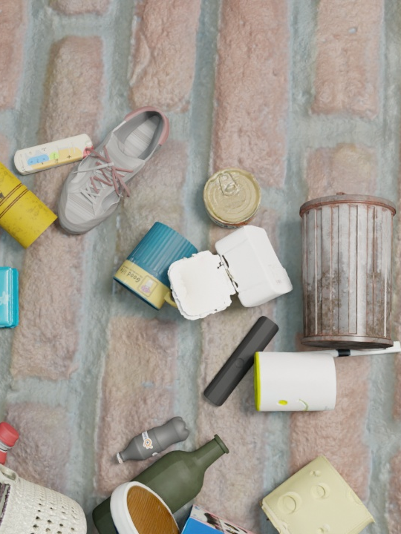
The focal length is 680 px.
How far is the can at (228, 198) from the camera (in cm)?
102.0
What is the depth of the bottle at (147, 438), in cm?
97.9
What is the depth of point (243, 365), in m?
0.988
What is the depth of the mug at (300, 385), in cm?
95.2
